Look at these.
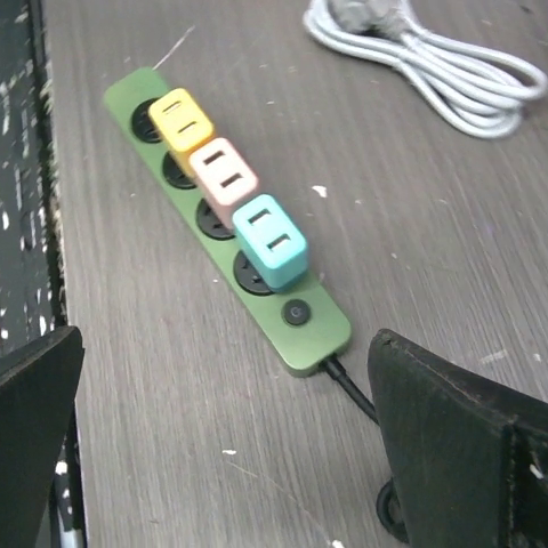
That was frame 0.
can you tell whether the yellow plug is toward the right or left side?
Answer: Left
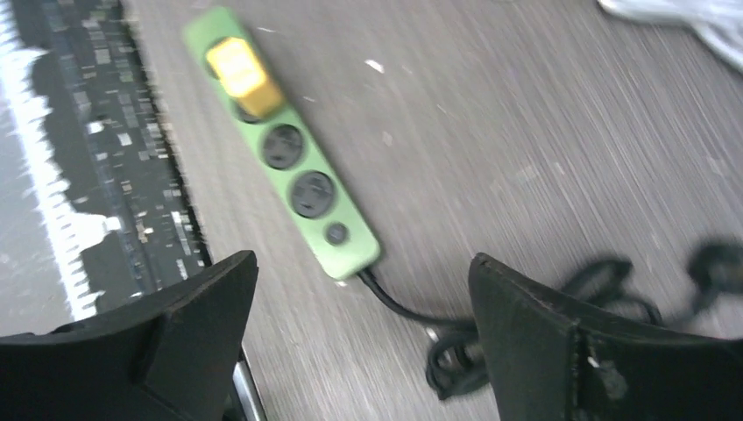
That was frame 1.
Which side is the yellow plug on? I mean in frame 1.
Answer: Left
